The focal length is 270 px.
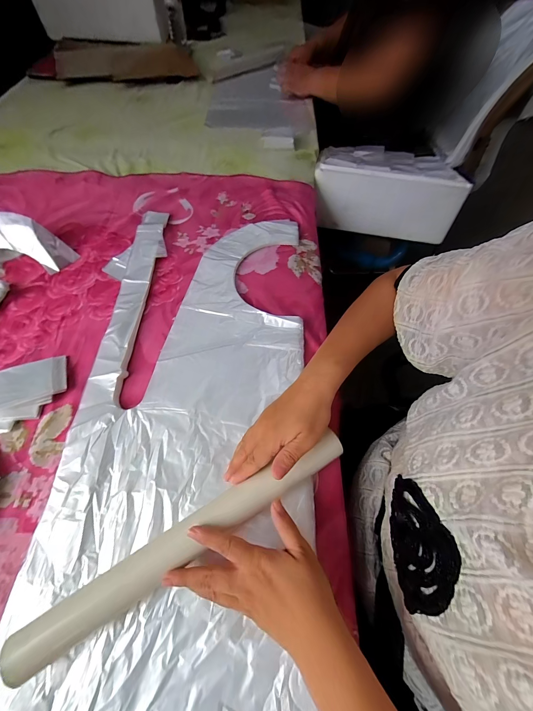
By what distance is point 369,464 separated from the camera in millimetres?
387

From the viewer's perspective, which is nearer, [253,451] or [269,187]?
[253,451]

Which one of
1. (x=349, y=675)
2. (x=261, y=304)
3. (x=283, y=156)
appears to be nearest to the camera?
(x=349, y=675)

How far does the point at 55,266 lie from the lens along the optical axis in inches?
19.39

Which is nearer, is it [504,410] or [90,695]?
[504,410]

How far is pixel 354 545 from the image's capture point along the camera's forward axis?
0.36 meters

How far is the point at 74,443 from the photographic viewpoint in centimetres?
34.7

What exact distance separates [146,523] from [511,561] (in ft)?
1.08

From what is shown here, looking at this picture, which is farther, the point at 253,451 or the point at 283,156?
the point at 283,156

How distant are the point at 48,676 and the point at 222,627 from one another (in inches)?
6.33

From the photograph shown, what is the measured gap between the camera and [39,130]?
68.0cm

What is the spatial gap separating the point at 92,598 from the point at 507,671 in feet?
1.07

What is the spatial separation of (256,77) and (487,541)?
3.820 ft

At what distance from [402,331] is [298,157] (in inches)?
23.48

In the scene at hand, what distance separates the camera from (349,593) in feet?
1.00

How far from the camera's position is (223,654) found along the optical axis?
0.855 ft

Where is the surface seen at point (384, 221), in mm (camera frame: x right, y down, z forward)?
(306, -346, 700)

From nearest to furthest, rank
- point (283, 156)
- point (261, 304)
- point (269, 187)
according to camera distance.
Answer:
point (261, 304) < point (269, 187) < point (283, 156)

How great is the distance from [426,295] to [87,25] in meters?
1.56

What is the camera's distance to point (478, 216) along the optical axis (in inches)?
66.76

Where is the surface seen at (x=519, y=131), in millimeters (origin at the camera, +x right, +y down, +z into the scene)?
(1135, -1003, 1216)

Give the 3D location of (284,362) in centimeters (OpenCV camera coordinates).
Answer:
(2.7, 1.1, 41.2)

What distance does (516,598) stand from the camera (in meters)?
0.17
